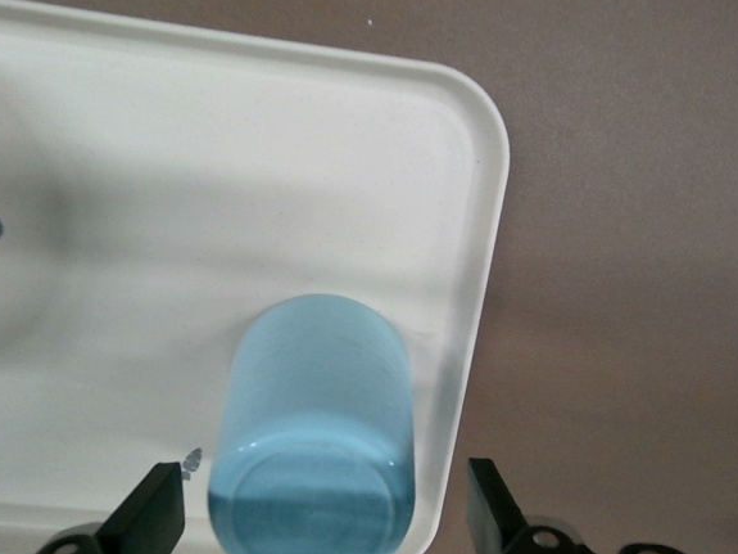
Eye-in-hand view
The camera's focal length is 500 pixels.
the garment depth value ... Not in view.
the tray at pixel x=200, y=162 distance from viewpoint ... 18.5 centimetres.
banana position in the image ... Banana not found.
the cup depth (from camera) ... 12.3 centimetres.
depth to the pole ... Pole not visible.
